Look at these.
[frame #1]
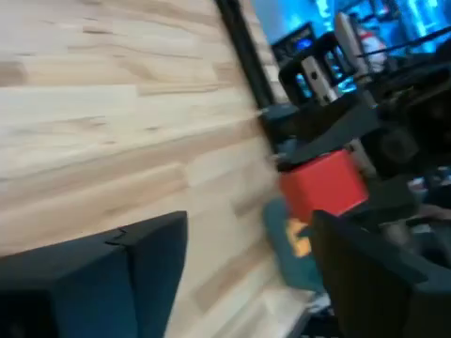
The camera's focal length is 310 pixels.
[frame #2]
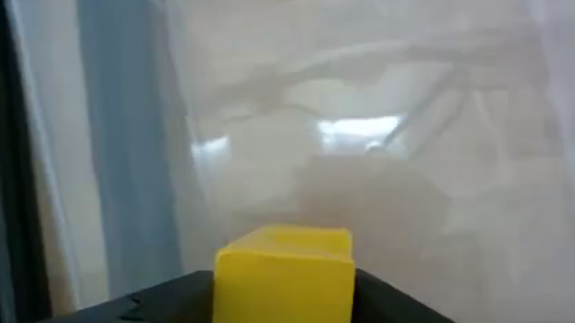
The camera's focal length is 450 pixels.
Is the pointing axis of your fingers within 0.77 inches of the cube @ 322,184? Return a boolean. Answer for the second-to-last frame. false
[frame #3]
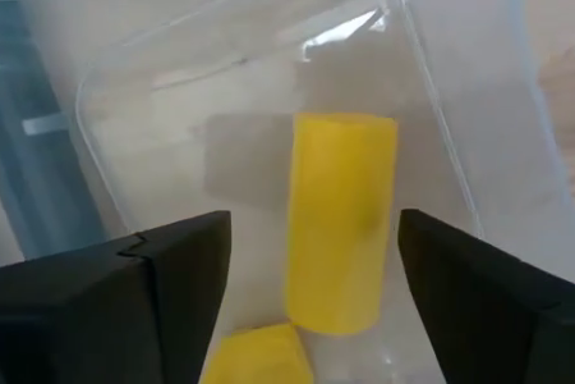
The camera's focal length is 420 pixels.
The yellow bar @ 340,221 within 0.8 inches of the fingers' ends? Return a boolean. true
